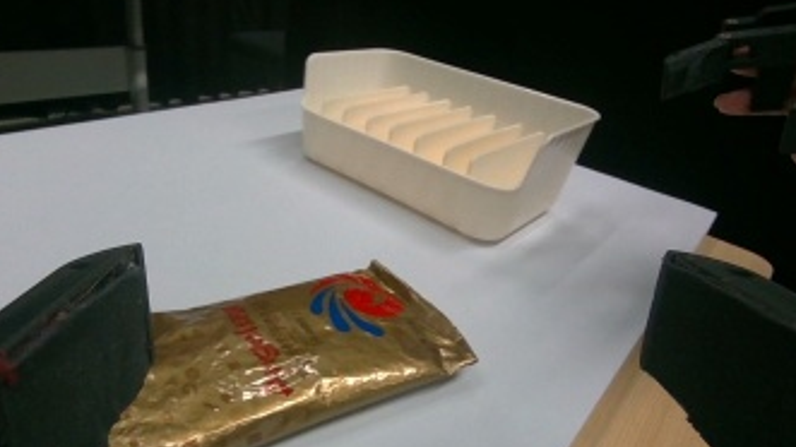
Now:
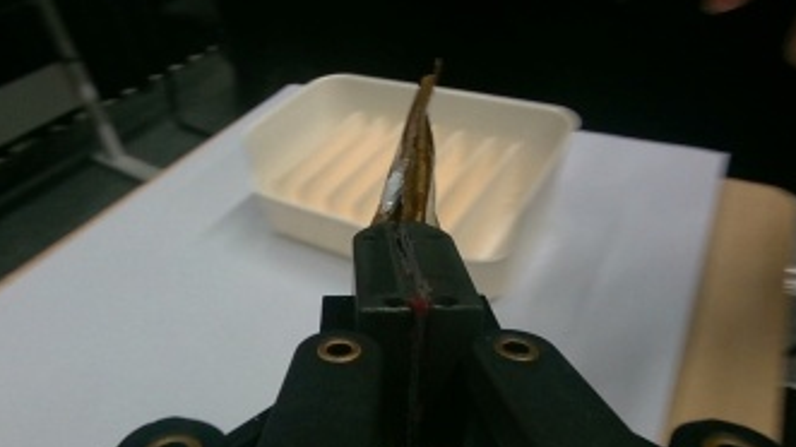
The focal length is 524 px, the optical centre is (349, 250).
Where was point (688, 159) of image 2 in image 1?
[682, 208]
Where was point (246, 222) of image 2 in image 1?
[280, 146]
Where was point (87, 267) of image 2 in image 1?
[125, 137]
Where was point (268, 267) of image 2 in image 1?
[291, 176]
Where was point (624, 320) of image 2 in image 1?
[604, 284]
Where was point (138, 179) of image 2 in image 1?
hidden
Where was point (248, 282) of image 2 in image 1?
[271, 180]
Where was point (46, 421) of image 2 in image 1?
[55, 215]
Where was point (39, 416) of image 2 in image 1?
[49, 211]
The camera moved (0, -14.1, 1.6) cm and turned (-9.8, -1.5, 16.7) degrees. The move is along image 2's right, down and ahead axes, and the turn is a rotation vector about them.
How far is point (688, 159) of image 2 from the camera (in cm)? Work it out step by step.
In image 1: (682, 208)
Lens distortion: small
With the camera's turn undone = (682, 208) rotated by (9.8, 1.5, -16.7) degrees = (676, 12)
Shift in y = 12 - 159 = -147 px
Pixels from centre = 12 - 250 = -238 px
Depth = (focal length * move down - pixels from centre * move ahead) / shift = (524 * (-14.1) - (-238) * 1.6) / (-147) = (-7388.4 - (-380.8)) / (-147) = -7007.6 / (-147) = 47.7 cm
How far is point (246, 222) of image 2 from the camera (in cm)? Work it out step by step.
In image 1: (280, 146)
Lens distortion: small
With the camera's turn undone = (280, 146) rotated by (9.8, 1.5, -16.7) degrees = (249, 74)
Shift in y = 74 - 222 = -148 px
Pixels from centre = 74 - 250 = -176 px
Depth = (focal length * move down - pixels from centre * move ahead) / shift = (524 * (-14.1) - (-176) * 1.6) / (-148) = (-7388.4 - (-281.6)) / (-148) = -7106.8 / (-148) = 48.0 cm
